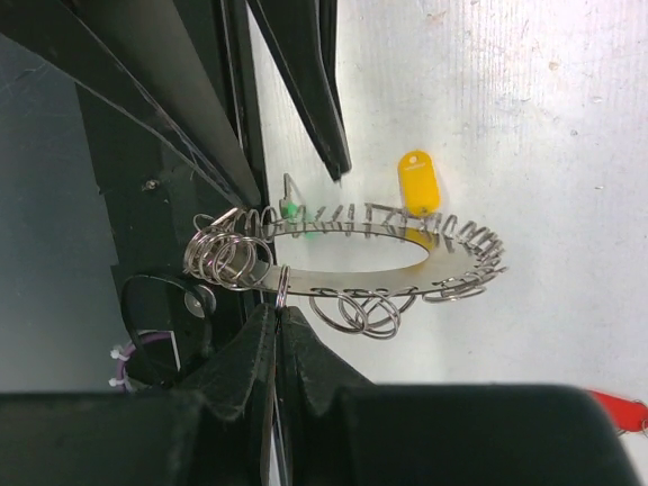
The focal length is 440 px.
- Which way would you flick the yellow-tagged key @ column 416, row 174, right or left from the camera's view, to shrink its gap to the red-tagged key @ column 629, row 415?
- right
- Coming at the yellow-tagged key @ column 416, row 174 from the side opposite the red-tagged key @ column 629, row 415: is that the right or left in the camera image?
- left
